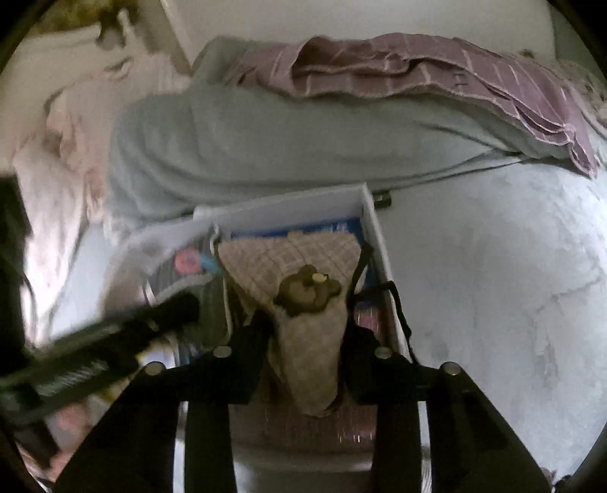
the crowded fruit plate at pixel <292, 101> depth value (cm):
Not visible.
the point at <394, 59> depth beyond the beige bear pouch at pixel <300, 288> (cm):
6.6
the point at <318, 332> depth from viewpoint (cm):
9.6
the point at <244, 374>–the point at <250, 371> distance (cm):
0.3
